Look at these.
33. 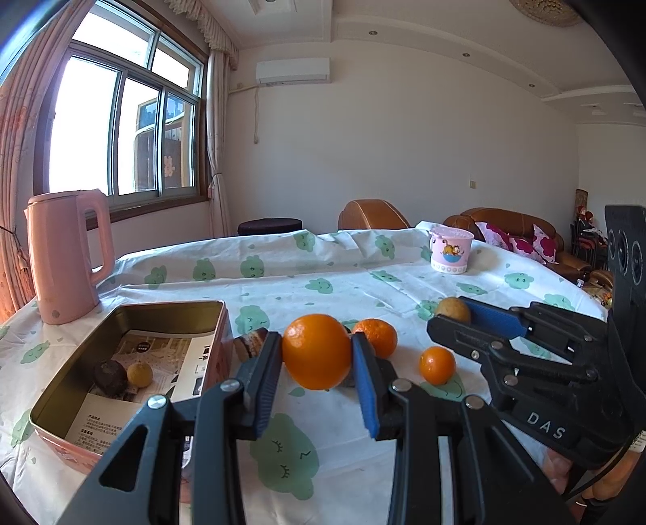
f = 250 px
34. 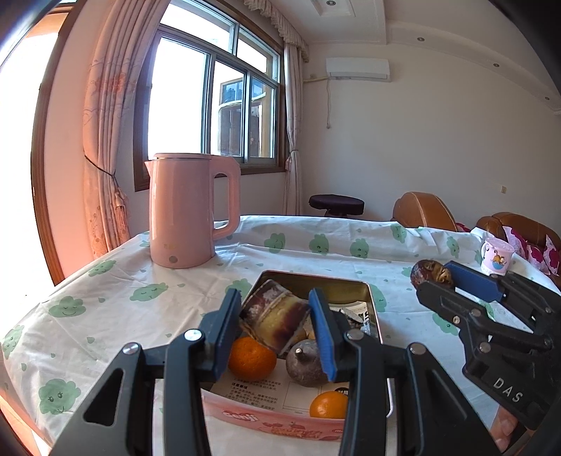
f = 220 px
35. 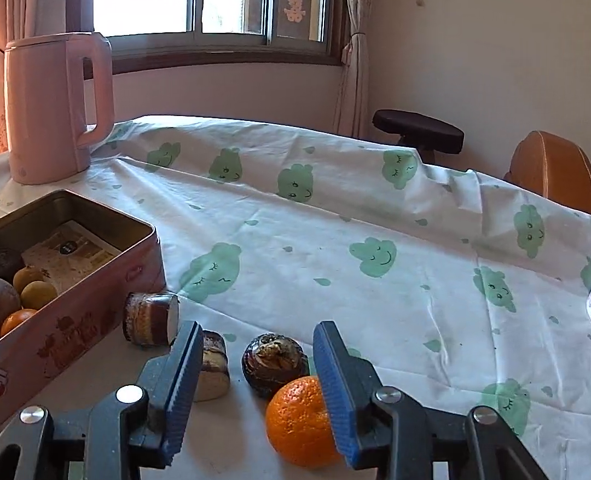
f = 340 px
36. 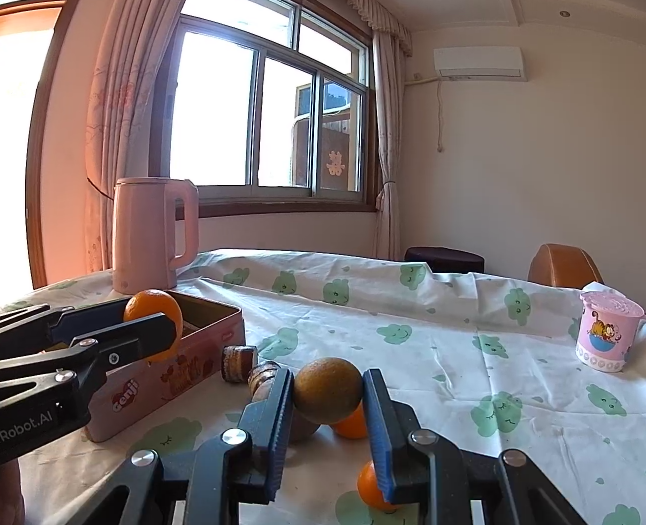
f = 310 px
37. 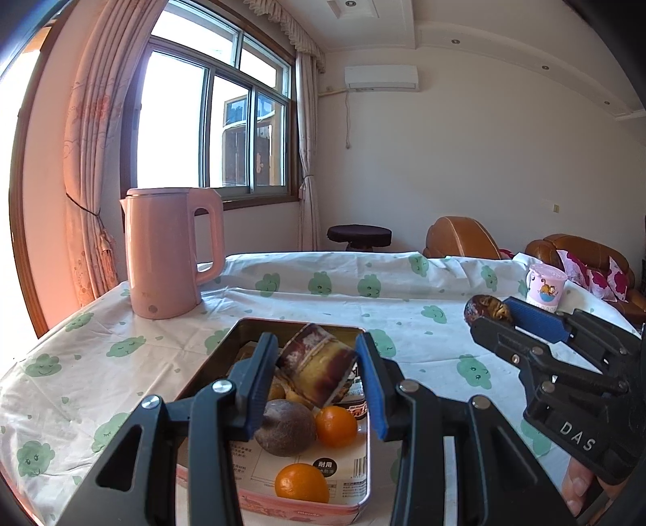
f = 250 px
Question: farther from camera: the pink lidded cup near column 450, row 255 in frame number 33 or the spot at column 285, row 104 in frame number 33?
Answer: spot at column 285, row 104 in frame number 33

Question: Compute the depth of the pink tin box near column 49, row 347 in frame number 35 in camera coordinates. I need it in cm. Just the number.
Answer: 14.6

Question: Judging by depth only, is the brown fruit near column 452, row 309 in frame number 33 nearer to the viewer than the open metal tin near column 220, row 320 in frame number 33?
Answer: Yep

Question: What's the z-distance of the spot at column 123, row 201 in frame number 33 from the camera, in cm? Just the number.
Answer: 110.6

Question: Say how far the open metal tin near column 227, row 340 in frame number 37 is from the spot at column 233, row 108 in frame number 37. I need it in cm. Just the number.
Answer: 184.9

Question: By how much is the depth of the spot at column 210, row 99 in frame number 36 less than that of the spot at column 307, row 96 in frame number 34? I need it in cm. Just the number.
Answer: 91.2

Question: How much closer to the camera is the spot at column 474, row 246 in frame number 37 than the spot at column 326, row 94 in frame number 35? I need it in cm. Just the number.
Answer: 91.2

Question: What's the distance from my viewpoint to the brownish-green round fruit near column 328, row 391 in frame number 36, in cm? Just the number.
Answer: 10.0

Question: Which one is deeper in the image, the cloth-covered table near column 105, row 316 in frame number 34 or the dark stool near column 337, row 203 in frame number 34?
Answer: dark stool

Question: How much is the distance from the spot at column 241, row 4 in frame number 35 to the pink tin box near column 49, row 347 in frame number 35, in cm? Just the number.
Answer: 182.0

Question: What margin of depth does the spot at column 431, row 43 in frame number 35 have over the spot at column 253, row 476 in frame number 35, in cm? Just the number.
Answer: 179.7

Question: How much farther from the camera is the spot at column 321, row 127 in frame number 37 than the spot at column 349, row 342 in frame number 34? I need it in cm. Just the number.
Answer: 227.5

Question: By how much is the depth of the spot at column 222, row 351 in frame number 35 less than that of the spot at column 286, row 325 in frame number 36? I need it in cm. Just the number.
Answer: 20.6

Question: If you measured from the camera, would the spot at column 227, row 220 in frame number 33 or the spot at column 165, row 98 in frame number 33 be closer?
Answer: spot at column 165, row 98 in frame number 33

